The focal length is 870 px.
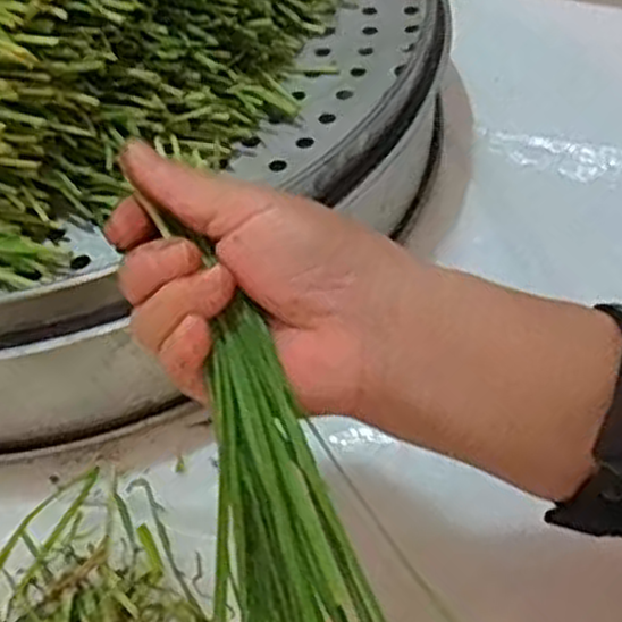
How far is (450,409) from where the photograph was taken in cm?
28.8

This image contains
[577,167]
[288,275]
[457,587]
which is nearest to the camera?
[288,275]

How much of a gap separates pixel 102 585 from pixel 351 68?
12.34 inches

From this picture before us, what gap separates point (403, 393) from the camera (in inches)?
11.26

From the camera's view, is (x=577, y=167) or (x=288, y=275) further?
(x=577, y=167)

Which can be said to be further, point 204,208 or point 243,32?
point 243,32

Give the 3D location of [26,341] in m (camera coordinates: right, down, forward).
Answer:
(-0.127, 0.013, 0.396)

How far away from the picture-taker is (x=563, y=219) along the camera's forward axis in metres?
0.52

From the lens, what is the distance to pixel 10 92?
417 mm

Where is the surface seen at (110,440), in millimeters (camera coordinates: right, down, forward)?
(-102, 65, 457)

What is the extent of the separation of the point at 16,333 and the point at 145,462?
0.10 meters

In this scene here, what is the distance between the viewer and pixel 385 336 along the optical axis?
0.933 feet

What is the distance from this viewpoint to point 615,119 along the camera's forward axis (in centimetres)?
59.8

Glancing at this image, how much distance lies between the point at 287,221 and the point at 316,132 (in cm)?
20.6

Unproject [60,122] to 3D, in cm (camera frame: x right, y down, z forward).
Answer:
(-13.0, -9.8, 44.7)

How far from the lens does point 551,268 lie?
1.641ft

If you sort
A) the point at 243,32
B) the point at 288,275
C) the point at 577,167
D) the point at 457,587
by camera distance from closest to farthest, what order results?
1. the point at 288,275
2. the point at 457,587
3. the point at 243,32
4. the point at 577,167

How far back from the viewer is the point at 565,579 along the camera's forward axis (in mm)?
404

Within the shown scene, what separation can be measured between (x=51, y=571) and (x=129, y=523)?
4.0cm

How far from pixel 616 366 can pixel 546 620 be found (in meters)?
0.17

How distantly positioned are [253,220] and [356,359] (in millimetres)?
57

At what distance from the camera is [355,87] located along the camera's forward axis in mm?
504
